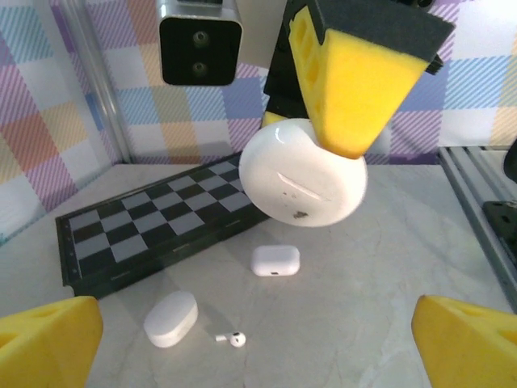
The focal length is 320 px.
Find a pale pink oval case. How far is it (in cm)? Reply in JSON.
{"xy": [170, 318], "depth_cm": 31.5}
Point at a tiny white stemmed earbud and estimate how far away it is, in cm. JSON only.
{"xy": [234, 339], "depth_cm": 30.1}
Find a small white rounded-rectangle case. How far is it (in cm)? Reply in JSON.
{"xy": [275, 260], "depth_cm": 37.8}
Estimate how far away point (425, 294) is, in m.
0.331
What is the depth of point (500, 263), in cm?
35.0
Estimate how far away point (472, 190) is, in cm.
48.7
